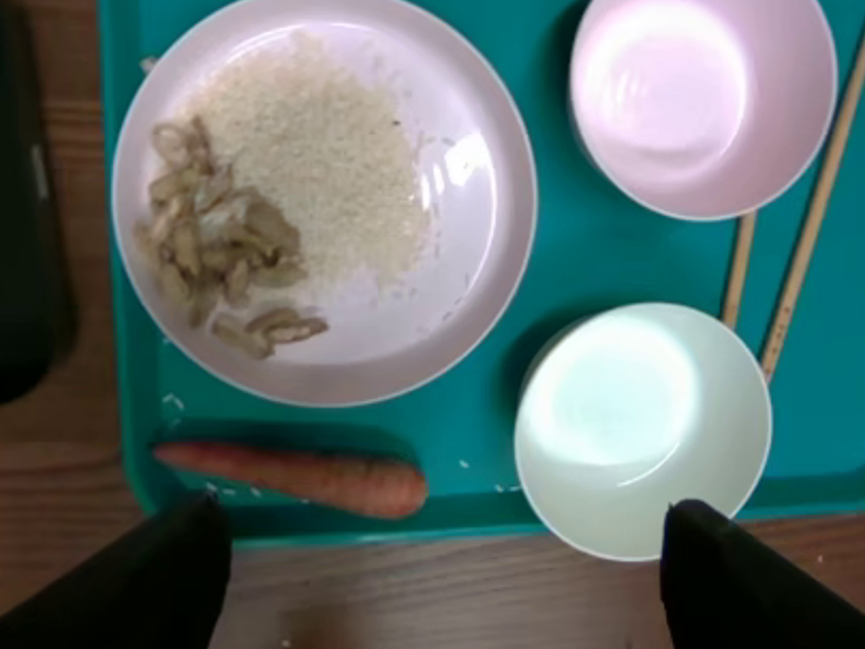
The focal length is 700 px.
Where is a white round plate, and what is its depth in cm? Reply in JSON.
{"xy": [406, 329], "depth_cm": 33.6}
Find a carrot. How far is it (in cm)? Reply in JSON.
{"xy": [364, 485], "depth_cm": 32.0}
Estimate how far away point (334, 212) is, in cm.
31.7
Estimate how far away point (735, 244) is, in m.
0.351
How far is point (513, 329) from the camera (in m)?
0.345
